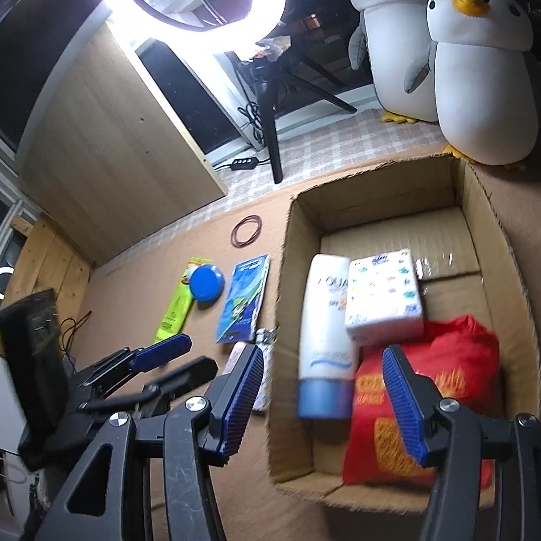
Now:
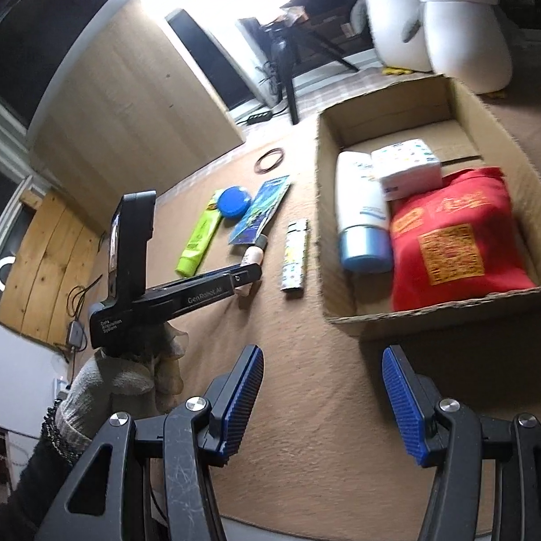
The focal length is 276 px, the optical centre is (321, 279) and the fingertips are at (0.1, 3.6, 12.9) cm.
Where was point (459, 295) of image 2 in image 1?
[404, 488]
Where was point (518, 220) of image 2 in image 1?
[503, 375]
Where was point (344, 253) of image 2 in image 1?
[300, 406]
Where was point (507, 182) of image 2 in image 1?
[499, 331]
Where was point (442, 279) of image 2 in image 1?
[389, 470]
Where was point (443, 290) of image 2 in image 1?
[391, 480]
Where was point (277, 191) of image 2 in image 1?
[257, 277]
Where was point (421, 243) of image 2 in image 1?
[374, 430]
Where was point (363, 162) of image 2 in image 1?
[337, 277]
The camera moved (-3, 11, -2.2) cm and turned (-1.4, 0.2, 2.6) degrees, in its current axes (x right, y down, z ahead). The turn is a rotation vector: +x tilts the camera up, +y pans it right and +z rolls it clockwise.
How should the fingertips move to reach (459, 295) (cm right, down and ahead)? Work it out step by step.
Match in image 1: (404, 488)
Lens distortion: too large to triangulate
Estimated depth ≈ 15.7 cm
Right of the camera ≈ 8.6 cm
Down from the camera ≈ 1.0 cm
Offset = (right, down, depth) - fingertips = (8.6, 1.0, 15.7) - (0.1, 3.6, 12.9) = (8.5, -2.6, 2.8) cm
Between the fingers? no
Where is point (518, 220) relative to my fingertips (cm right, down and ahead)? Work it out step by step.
Match in image 1: (503, 375)
Lens distortion: too large to triangulate
Estimated depth ≈ 18.6 cm
Right of the camera ≈ 16.6 cm
Down from the camera ≈ -5.0 cm
Offset = (right, down, depth) - fingertips = (16.6, -5.0, 18.6) - (0.1, 3.6, 12.9) = (16.5, -8.6, 5.7) cm
Between the fingers? no
